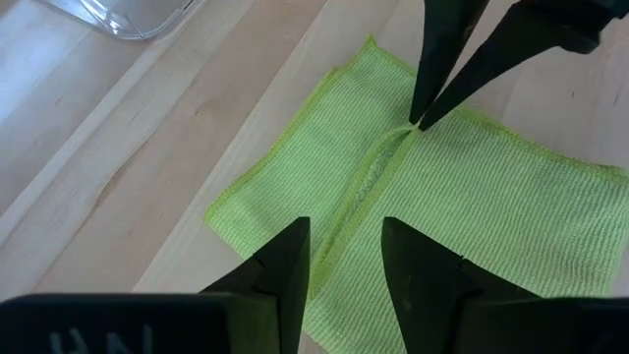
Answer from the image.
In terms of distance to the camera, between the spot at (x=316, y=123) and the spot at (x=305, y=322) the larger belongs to the spot at (x=316, y=123).
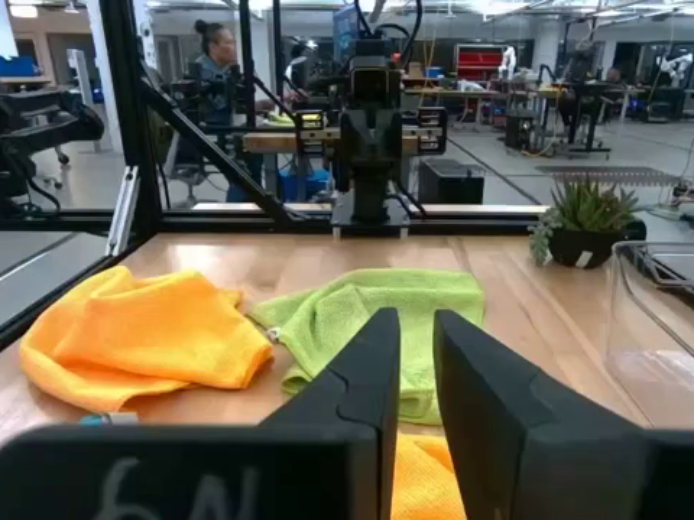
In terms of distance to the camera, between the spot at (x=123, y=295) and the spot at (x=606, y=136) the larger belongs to the spot at (x=606, y=136).
